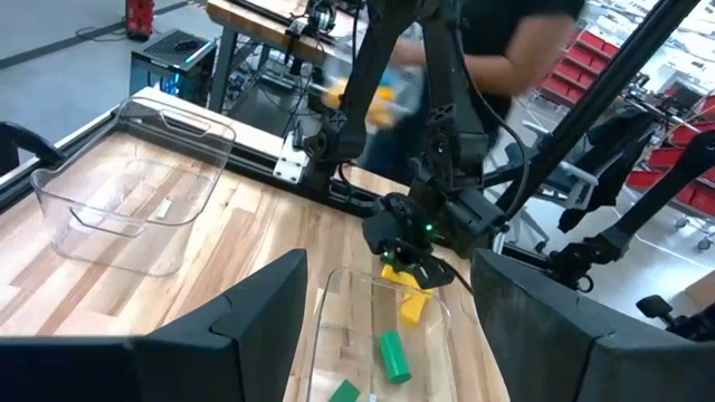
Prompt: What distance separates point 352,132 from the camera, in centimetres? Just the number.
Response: 62.6

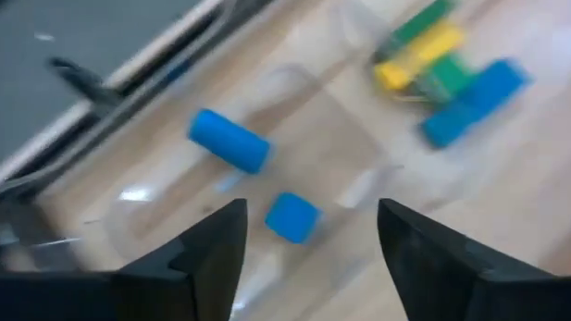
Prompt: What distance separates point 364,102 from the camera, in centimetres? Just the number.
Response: 27.1

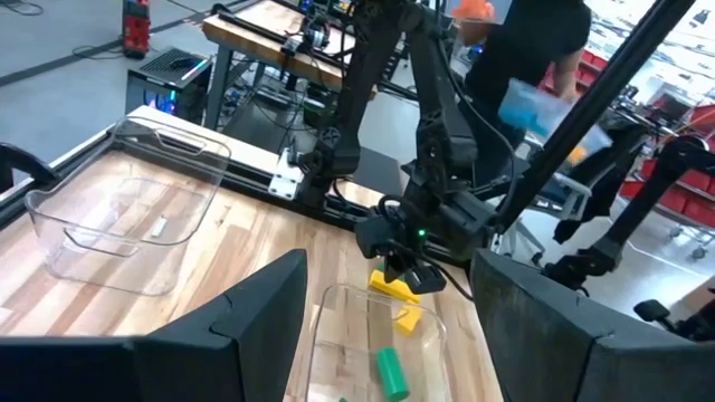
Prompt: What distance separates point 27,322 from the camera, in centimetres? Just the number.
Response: 38.0

